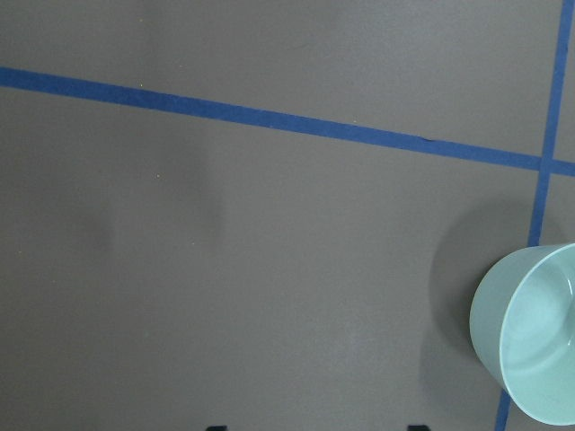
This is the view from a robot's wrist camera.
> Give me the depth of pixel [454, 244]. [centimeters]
28.5 centimeters
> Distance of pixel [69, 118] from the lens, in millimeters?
226 millimeters
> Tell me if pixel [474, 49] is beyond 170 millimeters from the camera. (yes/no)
yes
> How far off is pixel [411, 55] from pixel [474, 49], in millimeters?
46 millimeters
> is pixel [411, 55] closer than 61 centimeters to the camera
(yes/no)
yes
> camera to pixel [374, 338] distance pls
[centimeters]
28.0 centimeters
